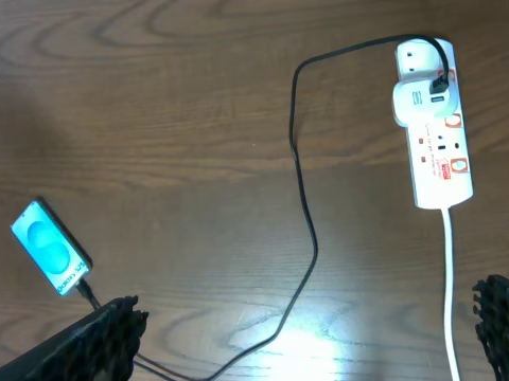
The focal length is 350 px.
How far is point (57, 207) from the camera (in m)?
0.534
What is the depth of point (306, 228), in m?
0.459
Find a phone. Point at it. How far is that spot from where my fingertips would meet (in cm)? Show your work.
Where the fingertips would meet: at (294, 315), depth ≈ 9.5 cm
Phone: at (60, 258), depth ≈ 52.1 cm
Ahead = object depth − fingertip depth = 52.1 − 9.5 = 42.6 cm
Right of the fingertips ≈ -35.7 cm
Down from the fingertips ≈ 7.2 cm
Total distance = √(ahead² + right² + down²) = √(42.6² + (-35.7)² + 7.2²) = 56.0 cm
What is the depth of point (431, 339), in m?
0.424
